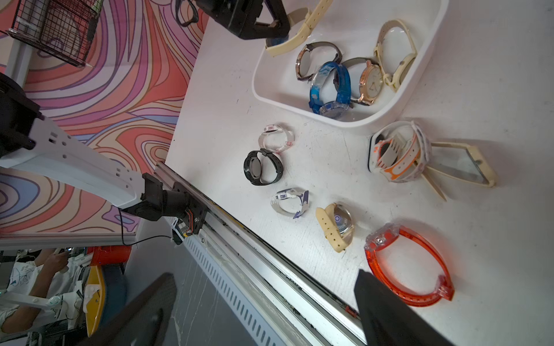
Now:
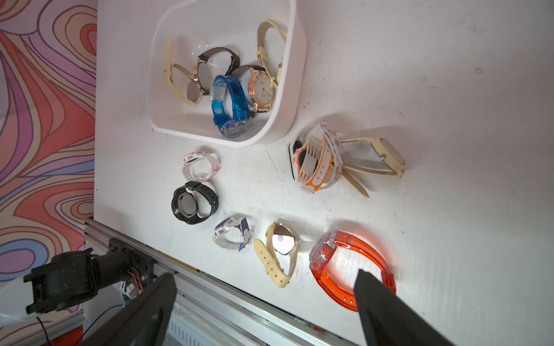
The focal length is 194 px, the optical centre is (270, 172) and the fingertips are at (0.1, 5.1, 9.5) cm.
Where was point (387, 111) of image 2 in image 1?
[490, 126]
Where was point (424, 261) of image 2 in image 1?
[492, 280]
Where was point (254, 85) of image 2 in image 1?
[367, 76]
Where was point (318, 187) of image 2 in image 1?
[396, 176]
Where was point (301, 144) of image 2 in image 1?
[384, 138]
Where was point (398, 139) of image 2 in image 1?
[494, 155]
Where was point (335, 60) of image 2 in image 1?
[442, 69]
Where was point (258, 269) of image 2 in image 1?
[305, 240]
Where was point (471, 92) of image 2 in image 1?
out of view
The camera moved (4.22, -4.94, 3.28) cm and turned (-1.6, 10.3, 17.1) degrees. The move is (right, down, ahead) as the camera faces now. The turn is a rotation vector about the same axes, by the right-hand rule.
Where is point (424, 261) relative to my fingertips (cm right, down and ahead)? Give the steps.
In image 1: (492, 280)
Lens distortion: small
Corrected for the turn = (492, 280) rotated by (1.6, -10.3, -17.1) degrees = (439, 203)
Parallax in y = 203 - 261 = -58 px
Pixels from centre = 203 - 172 = 31 px
Depth = (focal length · move down - pixels from centre · move ahead) / parallax = (194 · (-4.94) - 31 · 3.28) / (-58) = (-958.36 - 101.68) / (-58) = -1060.04 / (-58) = 18.3 cm
Right of the camera ≈ 14.6 cm
Down from the camera ≈ 7.8 cm
From the fingertips = (right, down, depth) - fingertips = (14.6, 7.8, 18.3) - (0.1, 5.1, 9.5) = (14.5, 2.7, 8.8) cm
Is that point where the fingertips would close? no
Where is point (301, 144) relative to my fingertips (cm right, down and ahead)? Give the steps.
In image 1: (384, 138)
Lens distortion: small
Corrected for the turn = (384, 138) rotated by (1.6, -10.3, -17.1) degrees = (328, 110)
Parallax in y = 110 - 144 = -34 px
Pixels from centre = 110 - 172 = -62 px
Depth = (focal length · move down - pixels from centre · move ahead) / parallax = (194 · (-4.94) - (-62) · 3.28) / (-34) = (-958.36 - (-203.36)) / (-34) = -755 / (-34) = 22.2 cm
Right of the camera ≈ 3.6 cm
Down from the camera ≈ -3.0 cm
From the fingertips = (right, down, depth) - fingertips = (3.6, -3.0, 22.2) - (0.1, 5.1, 9.5) = (3.5, -8.1, 12.7) cm
Is that point where the fingertips would close? no
